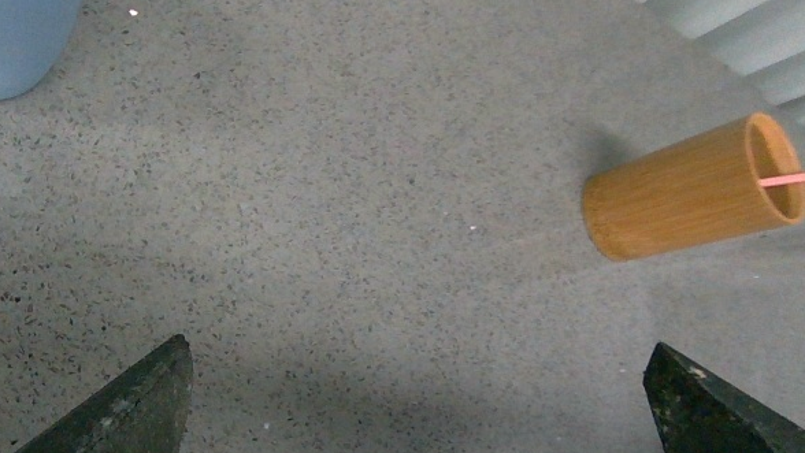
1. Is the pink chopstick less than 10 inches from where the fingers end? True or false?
false
